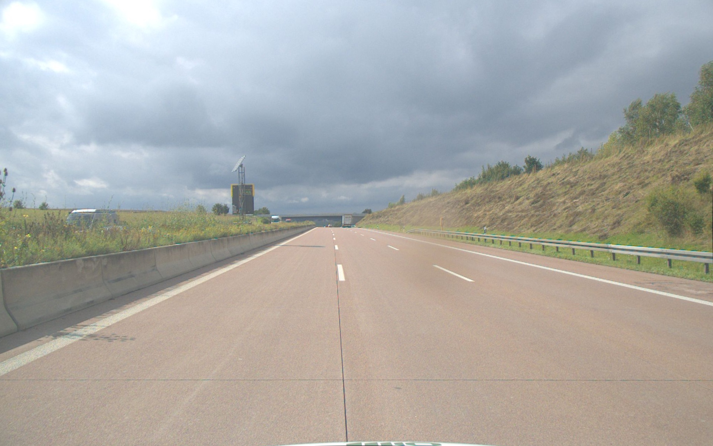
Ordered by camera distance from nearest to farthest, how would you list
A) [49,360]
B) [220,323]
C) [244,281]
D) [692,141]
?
[49,360] → [220,323] → [244,281] → [692,141]

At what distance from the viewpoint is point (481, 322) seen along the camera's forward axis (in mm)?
9207

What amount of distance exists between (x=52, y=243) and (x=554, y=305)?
8971 mm

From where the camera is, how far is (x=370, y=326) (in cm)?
880

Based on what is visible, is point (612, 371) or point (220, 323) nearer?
point (612, 371)

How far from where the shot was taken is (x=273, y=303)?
36.1ft

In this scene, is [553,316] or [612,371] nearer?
[612,371]

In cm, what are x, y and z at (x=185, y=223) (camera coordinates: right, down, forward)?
(-622, 15, 2104)

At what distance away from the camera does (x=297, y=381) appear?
19.3 ft

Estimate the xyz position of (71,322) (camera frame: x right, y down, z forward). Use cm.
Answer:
(-433, 146, 892)

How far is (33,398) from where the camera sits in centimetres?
515

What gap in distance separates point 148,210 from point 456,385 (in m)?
17.1

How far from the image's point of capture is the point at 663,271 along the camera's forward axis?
1911cm

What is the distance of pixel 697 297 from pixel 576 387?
28.4 feet

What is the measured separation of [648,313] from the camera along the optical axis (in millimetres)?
10360

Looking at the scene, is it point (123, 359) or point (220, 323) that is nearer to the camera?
point (123, 359)

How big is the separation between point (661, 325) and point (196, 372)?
6.91m

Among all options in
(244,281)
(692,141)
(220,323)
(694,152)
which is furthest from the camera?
(692,141)

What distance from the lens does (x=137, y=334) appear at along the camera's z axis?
26.2ft

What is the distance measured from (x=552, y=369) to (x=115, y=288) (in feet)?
29.4

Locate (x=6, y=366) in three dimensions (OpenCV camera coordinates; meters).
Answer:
(-3.67, 1.45, 6.19)

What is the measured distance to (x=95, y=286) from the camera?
1116 centimetres

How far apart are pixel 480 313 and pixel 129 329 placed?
5.44 m
